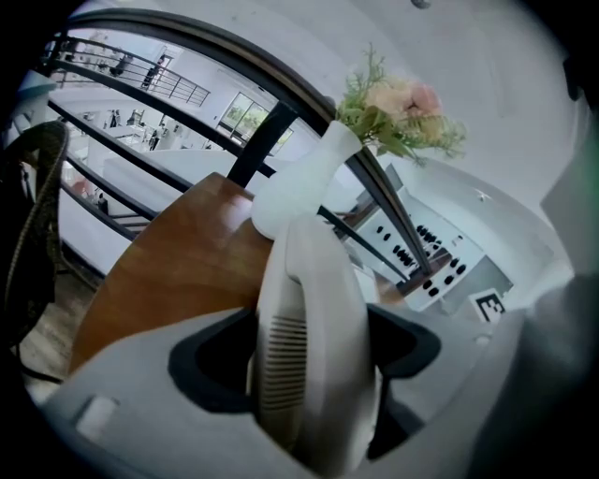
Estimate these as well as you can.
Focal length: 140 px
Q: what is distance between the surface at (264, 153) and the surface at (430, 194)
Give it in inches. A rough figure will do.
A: approximately 206 in
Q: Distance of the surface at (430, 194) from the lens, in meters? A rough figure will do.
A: approximately 3.39 m
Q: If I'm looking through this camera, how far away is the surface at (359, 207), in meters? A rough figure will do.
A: approximately 2.77 m
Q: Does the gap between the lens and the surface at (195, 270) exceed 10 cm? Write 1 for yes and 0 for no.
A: 1
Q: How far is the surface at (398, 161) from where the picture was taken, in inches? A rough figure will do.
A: approximately 128 in
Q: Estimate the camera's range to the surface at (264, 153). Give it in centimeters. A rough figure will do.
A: approximately 36 cm
